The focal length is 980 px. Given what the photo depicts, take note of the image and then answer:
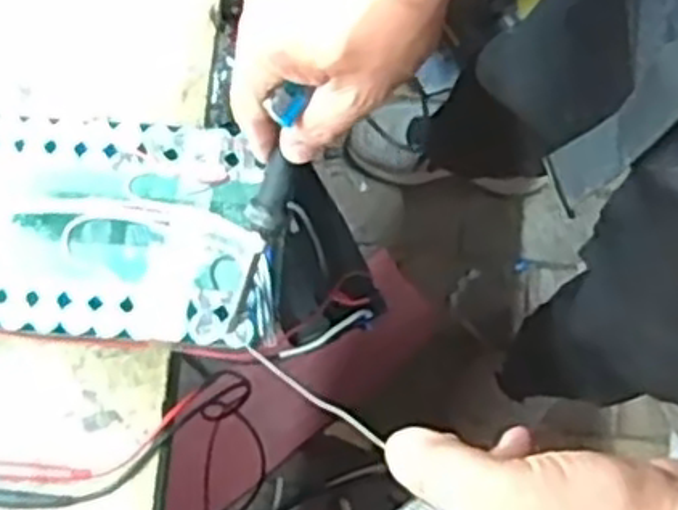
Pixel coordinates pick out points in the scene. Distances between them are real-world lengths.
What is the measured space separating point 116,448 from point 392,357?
817mm

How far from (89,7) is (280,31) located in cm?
27.4

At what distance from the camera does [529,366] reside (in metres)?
1.268

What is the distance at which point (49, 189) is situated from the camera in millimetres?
566

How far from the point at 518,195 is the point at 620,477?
1.040 meters

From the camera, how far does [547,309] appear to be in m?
1.263

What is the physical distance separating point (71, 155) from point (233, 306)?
0.134 meters

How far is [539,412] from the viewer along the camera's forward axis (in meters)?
1.306

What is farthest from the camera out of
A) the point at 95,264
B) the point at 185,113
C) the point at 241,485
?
the point at 241,485

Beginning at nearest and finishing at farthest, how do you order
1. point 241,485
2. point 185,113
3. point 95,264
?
point 95,264 < point 185,113 < point 241,485

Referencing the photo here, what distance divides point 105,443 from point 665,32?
15.78 inches

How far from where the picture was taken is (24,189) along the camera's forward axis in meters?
0.566

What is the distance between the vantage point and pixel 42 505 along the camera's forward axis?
0.595 meters

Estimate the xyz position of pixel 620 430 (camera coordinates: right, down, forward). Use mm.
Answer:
(378, 235, 1362)

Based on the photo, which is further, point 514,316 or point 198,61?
point 514,316

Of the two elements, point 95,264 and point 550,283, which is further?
point 550,283

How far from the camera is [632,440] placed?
4.441 feet

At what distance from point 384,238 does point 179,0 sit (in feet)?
2.481

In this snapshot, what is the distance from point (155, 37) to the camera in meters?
0.656

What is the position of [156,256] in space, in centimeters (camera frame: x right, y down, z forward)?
(-10.6, 0.1, 56.0)

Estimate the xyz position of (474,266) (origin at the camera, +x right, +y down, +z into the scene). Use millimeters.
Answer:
(189, 15, 1385)

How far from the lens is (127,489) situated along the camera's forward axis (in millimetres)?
606

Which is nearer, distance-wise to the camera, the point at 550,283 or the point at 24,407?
the point at 24,407
